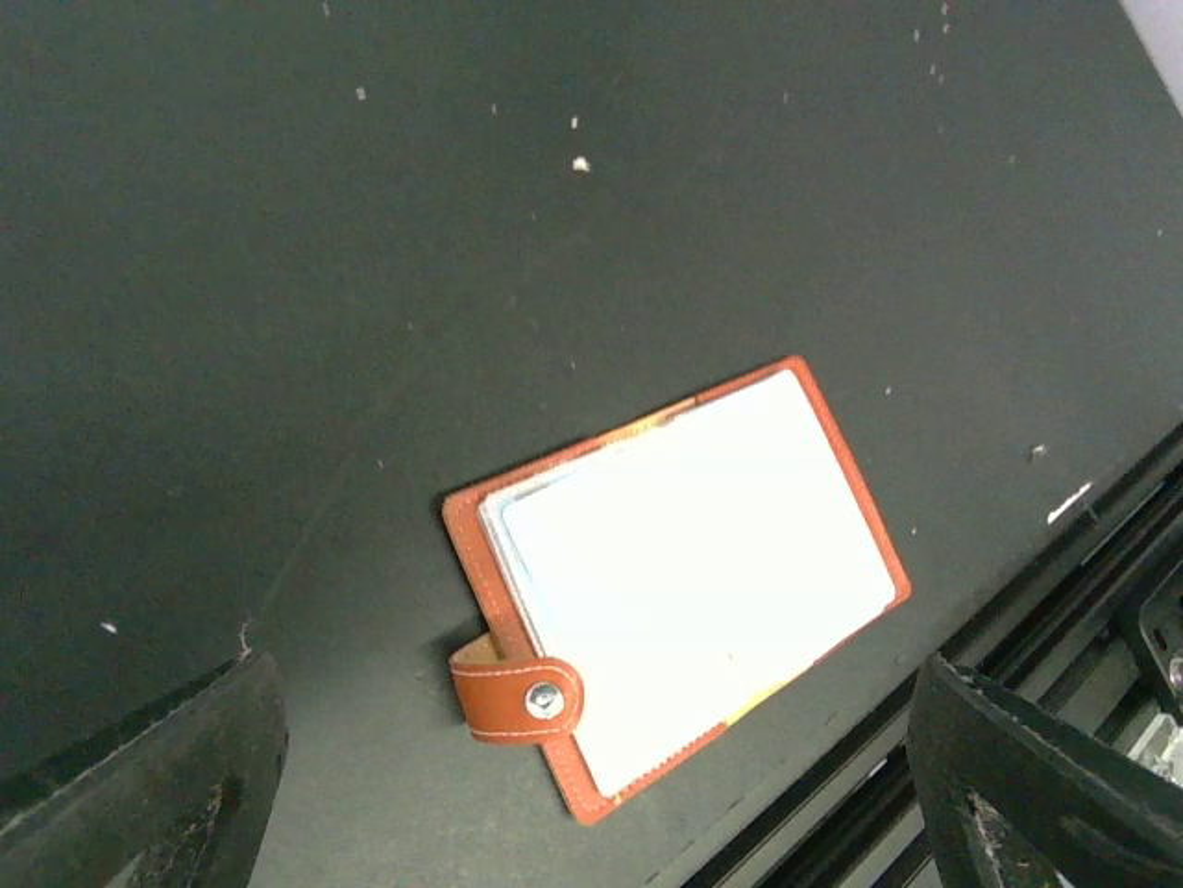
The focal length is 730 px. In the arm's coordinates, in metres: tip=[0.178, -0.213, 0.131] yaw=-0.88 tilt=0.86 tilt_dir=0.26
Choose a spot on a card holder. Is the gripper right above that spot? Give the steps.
Card holder: pixel (520, 694)
Where the gripper would land: (406, 689)
Offset right in the image ≈ 0.024 m
Offset up in the image ≈ -0.001 m
Image right, in the arm's axes = (cos(yaw), sin(yaw)) = (cos(-0.88), sin(-0.88)) = (0.637, -0.771)
Image up, in the arm's axes = (-sin(yaw), cos(yaw)) = (0.771, 0.637)
Move = offset right * image right + offset up * image up = 0.024 * (0.637, -0.771) + (-0.001) * (0.771, 0.637) = (0.015, -0.019) m
Goal = tip + move = (0.178, -0.213) + (0.015, -0.019) = (0.193, -0.232) m
Length of the move = sqrt(0.015^2 + (-0.019)^2) = 0.024 m
Lined up (within 0.02 m)? 0.024 >= 0.02, so no
